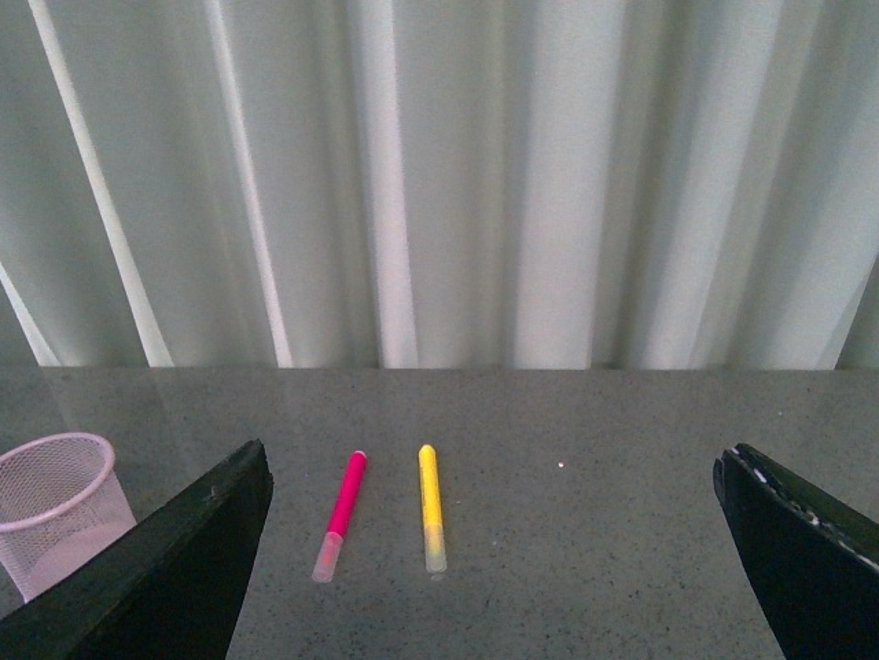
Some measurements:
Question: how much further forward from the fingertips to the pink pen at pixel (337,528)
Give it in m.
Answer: 0.230

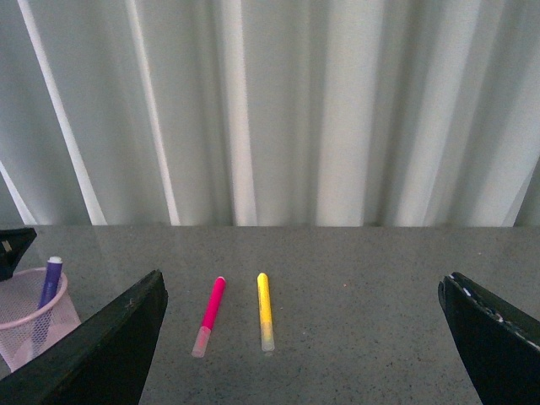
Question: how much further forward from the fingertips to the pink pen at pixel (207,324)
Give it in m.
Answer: 0.230

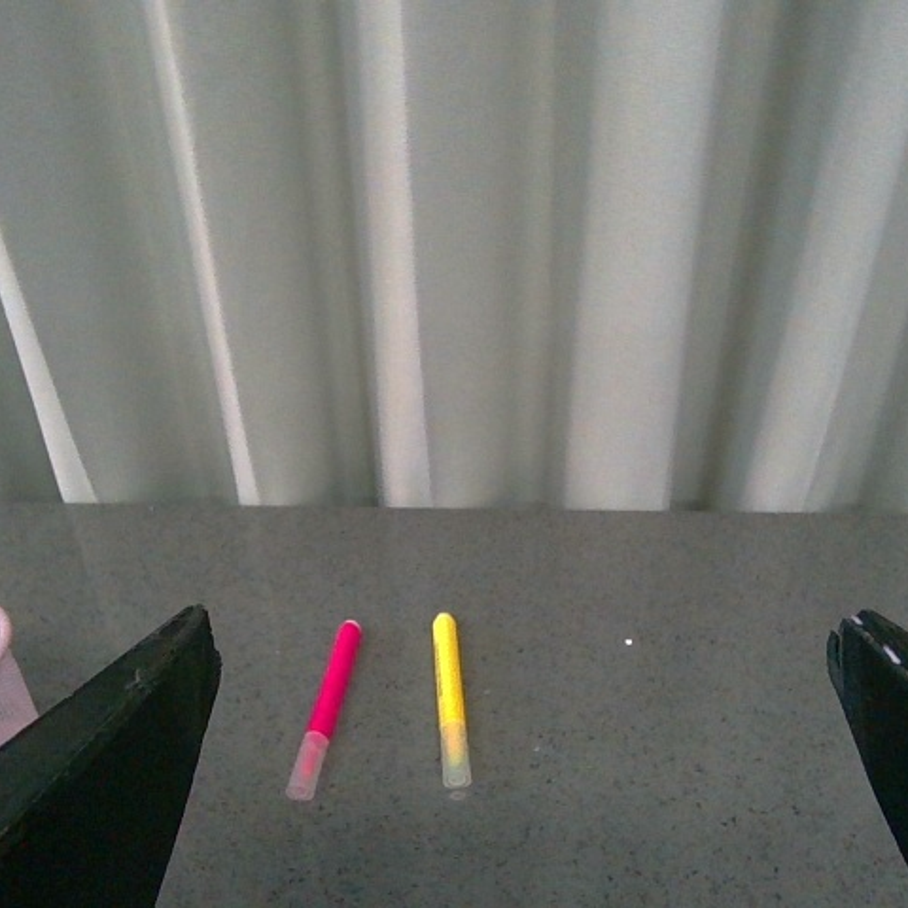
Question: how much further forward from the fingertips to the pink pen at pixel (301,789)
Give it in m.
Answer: 0.187

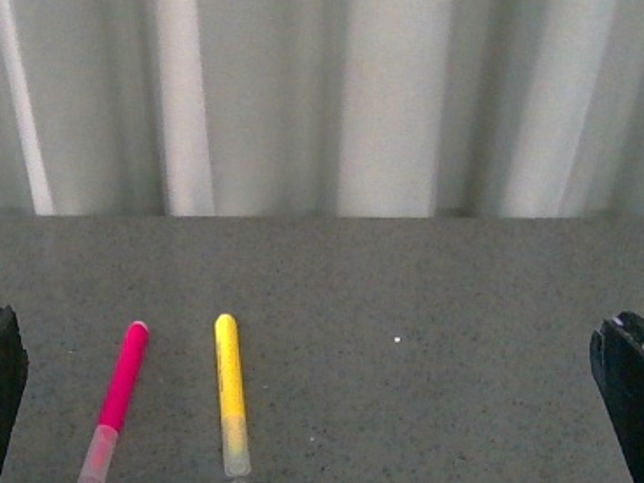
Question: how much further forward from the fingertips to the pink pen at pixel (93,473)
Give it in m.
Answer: 0.194

